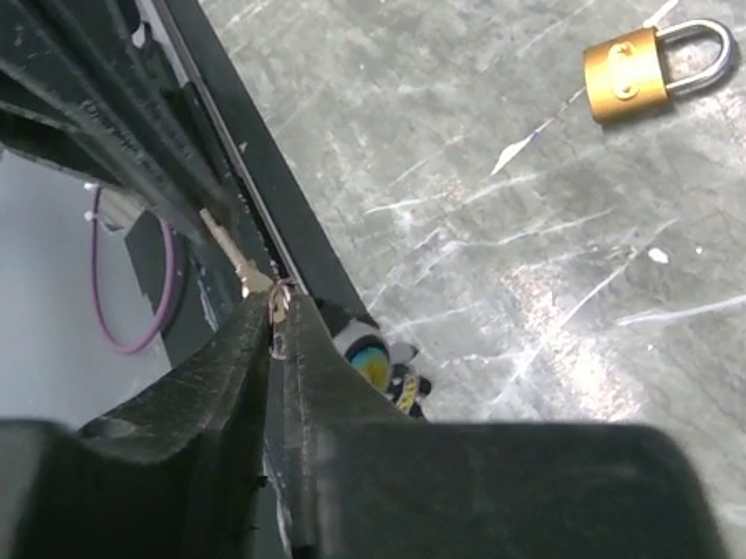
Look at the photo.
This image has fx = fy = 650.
Would a rightward sideways sweep of the gripper, in the camera's view, be the direction that could clip the padlock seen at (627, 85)?

yes

Suppose the planner mirrors the frame horizontally. Which side, left or right, holds the padlock?

left

